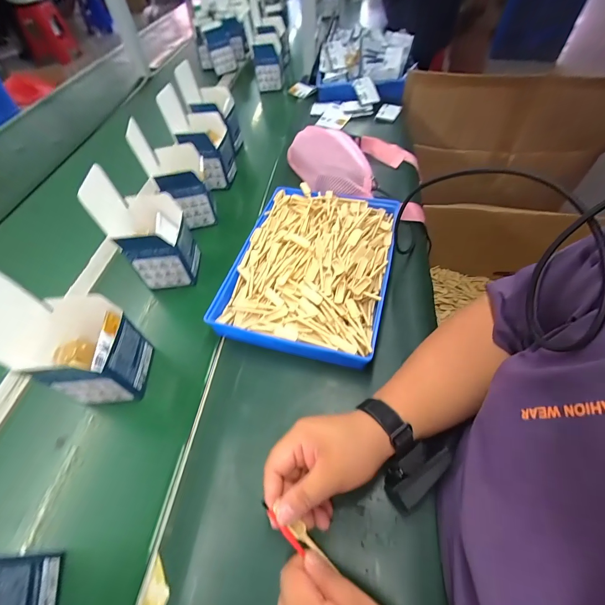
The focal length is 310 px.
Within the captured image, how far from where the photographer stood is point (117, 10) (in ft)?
3.007

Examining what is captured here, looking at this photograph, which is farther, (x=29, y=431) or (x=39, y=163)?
(x=39, y=163)

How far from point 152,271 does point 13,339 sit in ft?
0.661

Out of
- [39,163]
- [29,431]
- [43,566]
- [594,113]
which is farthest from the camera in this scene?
[39,163]

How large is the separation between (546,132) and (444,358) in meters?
0.873

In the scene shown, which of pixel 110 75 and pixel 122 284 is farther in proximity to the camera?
pixel 110 75

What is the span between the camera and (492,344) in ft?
1.124

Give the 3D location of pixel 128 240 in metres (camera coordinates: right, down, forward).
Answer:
(-0.243, -0.086, 0.438)

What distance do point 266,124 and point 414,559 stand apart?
1.092 meters

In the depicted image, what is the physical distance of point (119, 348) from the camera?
379 mm

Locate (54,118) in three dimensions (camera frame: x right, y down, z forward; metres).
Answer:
(-0.805, -0.597, 1.019)

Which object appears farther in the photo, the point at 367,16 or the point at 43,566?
the point at 367,16

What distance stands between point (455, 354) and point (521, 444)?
114 mm

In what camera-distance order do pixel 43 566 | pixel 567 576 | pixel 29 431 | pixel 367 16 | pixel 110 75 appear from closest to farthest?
pixel 567 576 < pixel 43 566 < pixel 29 431 < pixel 110 75 < pixel 367 16

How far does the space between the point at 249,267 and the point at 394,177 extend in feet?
1.354

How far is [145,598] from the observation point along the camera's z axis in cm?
29.9

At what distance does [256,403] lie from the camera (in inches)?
15.59

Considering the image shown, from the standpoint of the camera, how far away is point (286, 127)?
91.1cm

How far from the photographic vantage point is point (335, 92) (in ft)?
2.784

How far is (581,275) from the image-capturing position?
246mm

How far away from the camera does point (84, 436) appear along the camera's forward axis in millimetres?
395

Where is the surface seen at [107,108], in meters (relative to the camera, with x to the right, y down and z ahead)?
(-0.664, -0.658, 1.066)

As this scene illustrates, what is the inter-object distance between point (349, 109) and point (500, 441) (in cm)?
84.0
